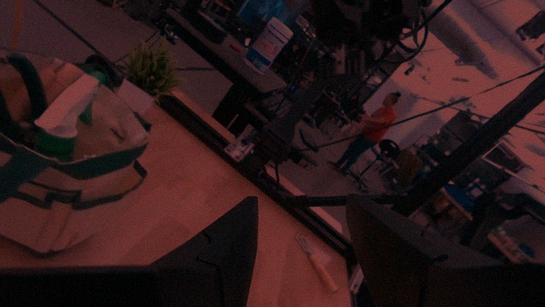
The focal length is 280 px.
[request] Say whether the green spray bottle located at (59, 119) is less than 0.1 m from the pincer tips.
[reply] No
